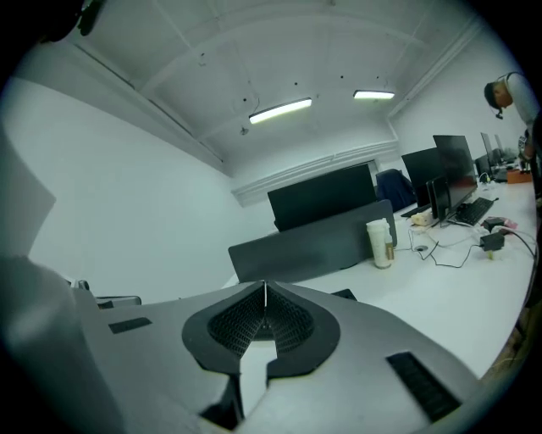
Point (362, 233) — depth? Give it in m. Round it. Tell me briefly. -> The range from the camera to point (362, 233) is 0.51 metres.
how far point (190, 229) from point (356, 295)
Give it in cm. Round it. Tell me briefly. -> The segment joining point (190, 229) and point (356, 295) has a length of 172 centimetres.
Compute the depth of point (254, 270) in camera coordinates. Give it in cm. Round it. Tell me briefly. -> Along the camera's viewing axis, point (254, 270) is 59 centimetres out.
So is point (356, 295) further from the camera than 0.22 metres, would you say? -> Yes
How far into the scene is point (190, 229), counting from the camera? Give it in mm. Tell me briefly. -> The distance from the camera to point (190, 229) is 1459 millimetres.
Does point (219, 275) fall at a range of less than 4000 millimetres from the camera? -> Yes
